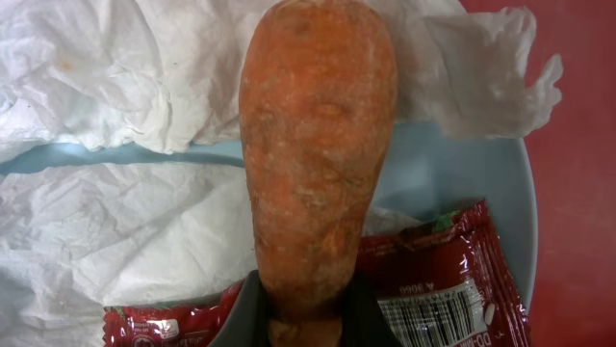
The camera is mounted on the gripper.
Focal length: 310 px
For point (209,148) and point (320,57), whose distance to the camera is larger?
point (209,148)
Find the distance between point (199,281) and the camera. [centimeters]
9.5
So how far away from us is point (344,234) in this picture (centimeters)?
7.5
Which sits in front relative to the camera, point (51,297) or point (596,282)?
point (51,297)
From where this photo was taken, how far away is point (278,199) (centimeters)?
7.1
